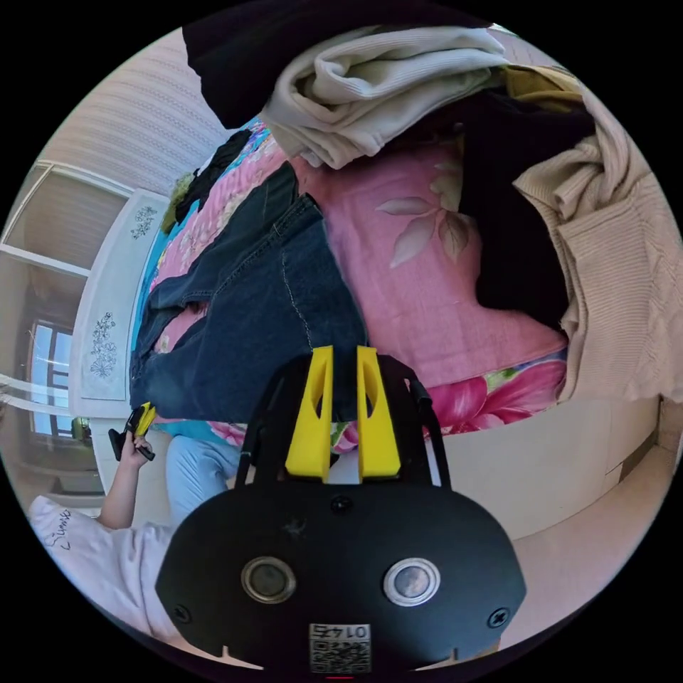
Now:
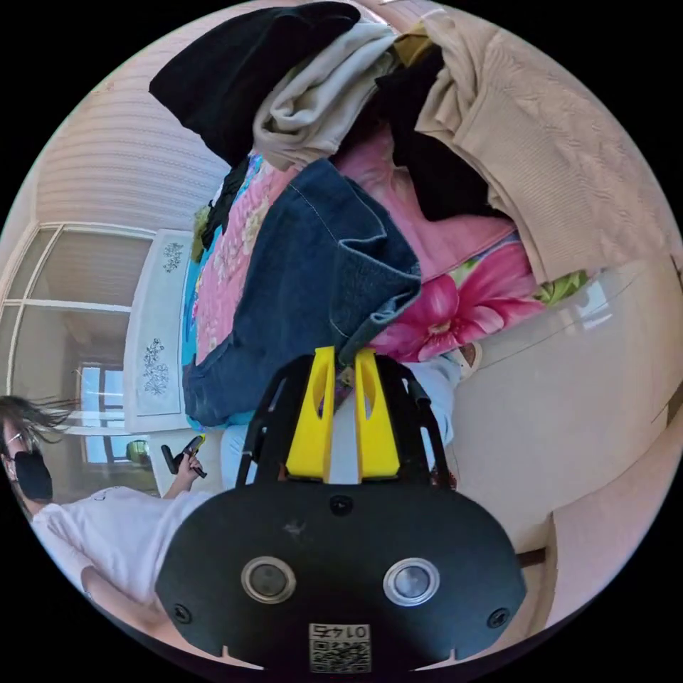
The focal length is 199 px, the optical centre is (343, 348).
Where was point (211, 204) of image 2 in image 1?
[196, 173]
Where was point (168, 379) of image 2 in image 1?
[115, 361]
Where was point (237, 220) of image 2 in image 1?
[217, 200]
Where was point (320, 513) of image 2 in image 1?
on the gripper
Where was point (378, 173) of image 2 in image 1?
[424, 206]
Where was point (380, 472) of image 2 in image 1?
on the gripper
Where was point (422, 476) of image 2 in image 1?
on the gripper
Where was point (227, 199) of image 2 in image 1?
[213, 172]
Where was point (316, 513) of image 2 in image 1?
on the gripper
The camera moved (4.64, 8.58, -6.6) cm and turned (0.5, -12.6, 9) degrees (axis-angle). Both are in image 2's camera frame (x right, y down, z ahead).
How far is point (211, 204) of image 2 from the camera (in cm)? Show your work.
Match in image 1: (196, 173)
Lens distortion: too large to triangulate
Depth ≈ 112.5 cm
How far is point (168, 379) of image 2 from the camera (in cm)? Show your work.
Match in image 1: (115, 361)
Lens distortion: too large to triangulate
Depth ≈ 119.2 cm
